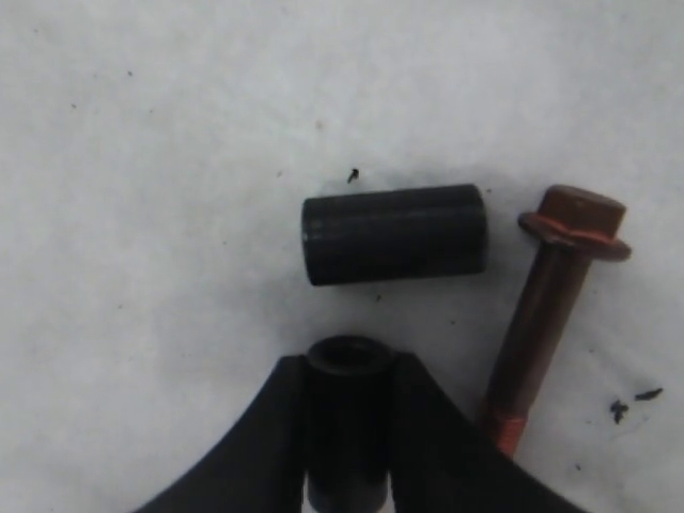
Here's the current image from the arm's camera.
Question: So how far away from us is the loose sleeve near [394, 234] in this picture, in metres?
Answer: around 0.099 m

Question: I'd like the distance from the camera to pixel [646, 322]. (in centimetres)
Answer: around 11.6 cm

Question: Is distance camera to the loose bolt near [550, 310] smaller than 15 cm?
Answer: yep

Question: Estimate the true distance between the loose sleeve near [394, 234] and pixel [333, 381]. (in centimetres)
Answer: around 3.0 cm

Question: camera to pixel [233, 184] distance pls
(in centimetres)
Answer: around 11.1 cm

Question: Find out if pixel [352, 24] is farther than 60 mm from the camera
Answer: yep

